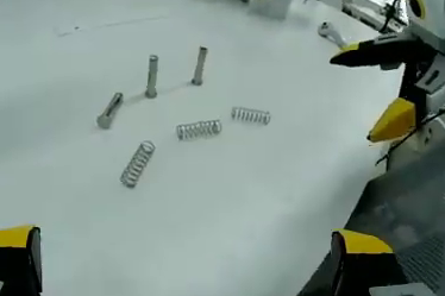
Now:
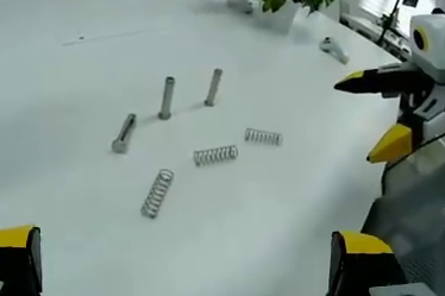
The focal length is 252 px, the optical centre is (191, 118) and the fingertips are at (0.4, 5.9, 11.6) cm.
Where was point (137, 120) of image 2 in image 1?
[124, 99]
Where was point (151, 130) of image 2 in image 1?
[137, 108]
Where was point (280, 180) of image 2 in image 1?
[266, 155]
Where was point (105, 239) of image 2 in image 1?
[84, 206]
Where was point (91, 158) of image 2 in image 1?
[77, 133]
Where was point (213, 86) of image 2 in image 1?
[199, 65]
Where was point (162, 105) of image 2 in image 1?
[147, 83]
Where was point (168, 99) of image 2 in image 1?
[153, 77]
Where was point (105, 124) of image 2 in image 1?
[92, 103]
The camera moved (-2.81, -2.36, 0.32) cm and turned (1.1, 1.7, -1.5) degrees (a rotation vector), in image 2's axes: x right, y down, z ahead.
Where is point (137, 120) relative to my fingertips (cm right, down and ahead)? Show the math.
Match in image 1: (124, 99)
Lens distortion: small
Without the rotation = (124, 99) rotated by (-1.1, -1.7, 1.5) degrees = (116, 102)
Disparity in x = 116 − 137 = -21 px
Pixels from centre = 116 − 191 = -75 px
Depth = (focal length × move right − pixels from centre × move ahead) / disparity = (252 × (-2.81) − (-75) × 0.32) / (-21) = (-708.12 − (-24)) / (-21) = -684.12 / (-21) = 32.6 cm
Right of the camera = (x − centre x) × depth / focal length = (137 − 191) × 32.6 / 252 = -7.0 cm
Down from the camera = (y − centre y) × depth / focal length = (120 − 118) × 32.6 / 252 = 0.3 cm
Offset = (right, down, depth) − fingertips = (-7.0, 0.3, 32.6) − (0.4, 5.9, 11.6) = (-7.4, -5.6, 21.0) cm
Between the fingers? no
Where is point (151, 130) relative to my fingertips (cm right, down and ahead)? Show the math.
Match in image 1: (137, 108)
Lens distortion: small
Without the rotation = (137, 108) rotated by (-1.1, -1.7, 1.5) degrees = (129, 111)
Disparity in x = 129 − 151 = -22 px
Pixels from centre = 129 − 191 = -62 px
Depth = (focal length × move right − pixels from centre × move ahead) / disparity = (252 × (-2.81) − (-62) × 0.32) / (-22) = (-708.12 − (-19.84)) / (-22) = -688.28 / (-22) = 31.3 cm
Right of the camera = (x − centre x) × depth / focal length = (151 − 191) × 31.3 / 252 = -5.0 cm
Down from the camera = (y − centre y) × depth / focal length = (130 − 118) × 31.3 / 252 = 1.5 cm
Offset = (right, down, depth) − fingertips = (-5.0, 1.5, 31.3) − (0.4, 5.9, 11.6) = (-5.4, -4.4, 19.7) cm
Between the fingers? no
